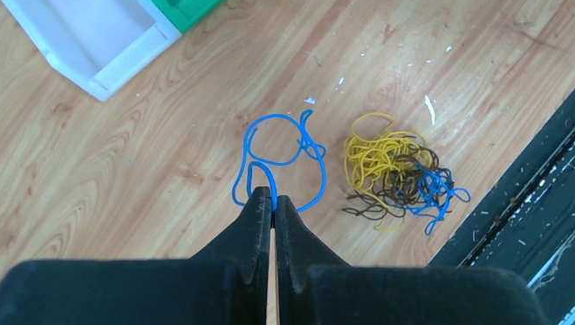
Give the depth of the spot at 397,231 relative to the camera. Tell me briefly.
=> The camera is 44.6 cm from the spot at 397,231.
So is the spot at 543,158 further from the camera than 20 cm, would you say? True or false?
=> True.
Tell me how far into the scene the spot at 554,178 sits, measured from the camera. Tell me briefly.
=> 43.4 cm from the camera.
Can you tell how far the spot at 32,152 is from the camera? Tell me briefly.
=> Roughly 45.9 cm.
If I drew a straight line from the spot at 543,158 to the spot at 554,178, how long would it be? Tell me briefly.
=> Just about 2.5 cm.
